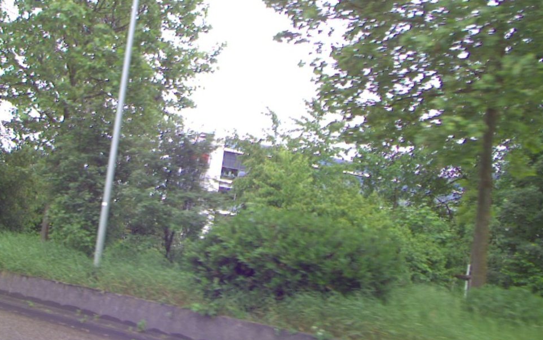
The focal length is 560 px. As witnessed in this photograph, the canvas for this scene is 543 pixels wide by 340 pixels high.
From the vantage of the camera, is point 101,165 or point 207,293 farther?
point 101,165

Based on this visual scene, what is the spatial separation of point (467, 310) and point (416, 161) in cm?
2177

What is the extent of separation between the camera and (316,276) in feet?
28.3

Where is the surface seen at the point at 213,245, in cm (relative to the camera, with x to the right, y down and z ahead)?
(-107, 133, 1022)

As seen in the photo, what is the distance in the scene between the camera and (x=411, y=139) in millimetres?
9617

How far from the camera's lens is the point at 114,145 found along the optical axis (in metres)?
10.6

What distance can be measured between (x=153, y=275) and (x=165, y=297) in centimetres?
53

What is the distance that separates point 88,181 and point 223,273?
12.6ft

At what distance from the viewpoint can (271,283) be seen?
8938mm

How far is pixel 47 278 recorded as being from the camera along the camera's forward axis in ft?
34.4

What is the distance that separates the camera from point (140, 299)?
950 centimetres

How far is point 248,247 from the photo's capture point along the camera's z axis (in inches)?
363

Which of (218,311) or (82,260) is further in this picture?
(82,260)

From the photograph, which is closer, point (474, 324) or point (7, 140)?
point (474, 324)

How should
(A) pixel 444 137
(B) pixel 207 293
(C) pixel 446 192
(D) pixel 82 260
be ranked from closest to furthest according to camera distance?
(A) pixel 444 137 < (B) pixel 207 293 < (D) pixel 82 260 < (C) pixel 446 192

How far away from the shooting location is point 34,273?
10627 mm

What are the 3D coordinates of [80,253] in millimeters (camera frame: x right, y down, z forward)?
(-3942, 1619, 11031)

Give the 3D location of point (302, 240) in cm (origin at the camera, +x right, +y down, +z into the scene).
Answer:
(46, 106, 887)

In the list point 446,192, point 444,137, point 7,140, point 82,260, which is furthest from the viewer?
point 446,192

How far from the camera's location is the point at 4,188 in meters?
14.2

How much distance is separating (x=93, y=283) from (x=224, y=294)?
2633mm

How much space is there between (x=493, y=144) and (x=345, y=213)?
365 inches

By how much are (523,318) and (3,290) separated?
9.40m
